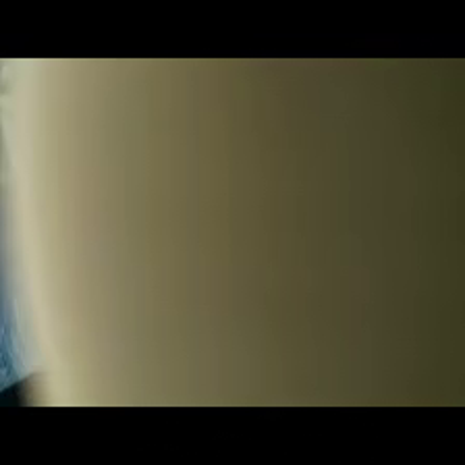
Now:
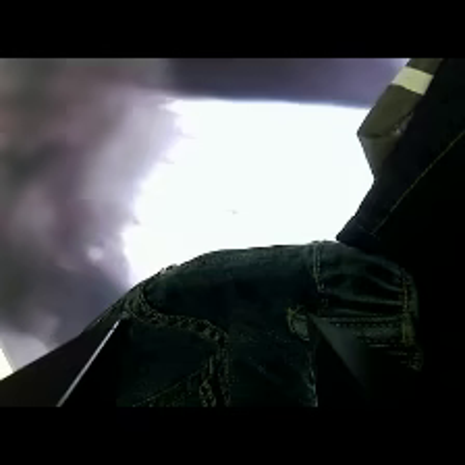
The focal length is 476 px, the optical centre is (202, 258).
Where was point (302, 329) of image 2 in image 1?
moved
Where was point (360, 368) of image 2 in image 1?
on the gripper
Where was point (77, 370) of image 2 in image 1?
on the gripper
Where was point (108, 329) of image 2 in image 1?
on the gripper
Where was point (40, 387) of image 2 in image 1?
on the gripper
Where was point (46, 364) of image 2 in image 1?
on the gripper
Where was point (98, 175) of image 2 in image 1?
out of view
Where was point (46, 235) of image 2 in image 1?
out of view
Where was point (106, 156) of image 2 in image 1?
out of view
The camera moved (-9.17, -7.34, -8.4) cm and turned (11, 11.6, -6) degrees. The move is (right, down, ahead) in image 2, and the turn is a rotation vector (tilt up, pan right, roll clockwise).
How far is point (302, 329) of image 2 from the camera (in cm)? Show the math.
Same point in image 1: it moved, so can't triangulate
Depth ≈ 15.8 cm
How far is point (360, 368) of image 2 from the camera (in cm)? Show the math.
Same point in image 1: it moves with the camera, so can't triangulate
Depth ≈ 12.2 cm
